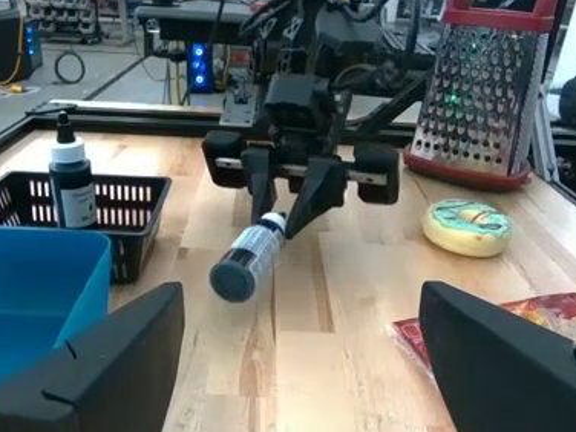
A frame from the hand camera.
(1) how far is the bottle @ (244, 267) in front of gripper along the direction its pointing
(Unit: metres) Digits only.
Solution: 0.220
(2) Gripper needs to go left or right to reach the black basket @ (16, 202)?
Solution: left
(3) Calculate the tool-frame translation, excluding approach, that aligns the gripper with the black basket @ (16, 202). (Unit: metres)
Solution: 0.237 to the left, then 0.091 down
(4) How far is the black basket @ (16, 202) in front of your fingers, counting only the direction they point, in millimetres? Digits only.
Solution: 336
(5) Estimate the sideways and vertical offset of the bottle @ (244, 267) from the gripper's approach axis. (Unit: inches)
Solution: 0.9 to the left, then 3.9 down
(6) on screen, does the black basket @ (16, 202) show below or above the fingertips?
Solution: above
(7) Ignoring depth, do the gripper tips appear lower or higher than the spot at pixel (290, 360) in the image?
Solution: higher
